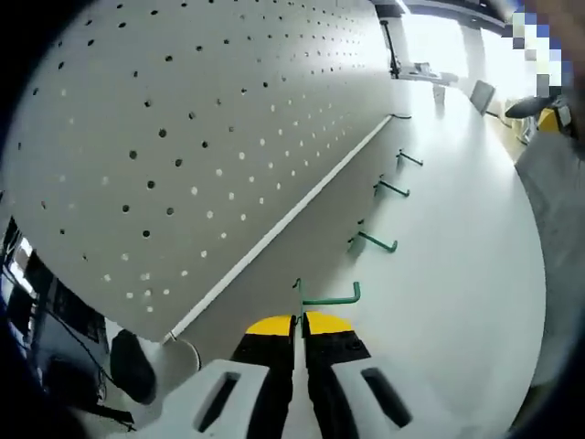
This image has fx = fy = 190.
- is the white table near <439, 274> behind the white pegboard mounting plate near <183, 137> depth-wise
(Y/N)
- Y
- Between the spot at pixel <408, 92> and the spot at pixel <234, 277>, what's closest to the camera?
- The spot at pixel <234, 277>
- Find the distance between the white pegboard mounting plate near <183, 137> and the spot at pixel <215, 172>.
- Approx. 4.0 centimeters
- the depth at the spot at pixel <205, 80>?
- Approx. 10.3 centimeters
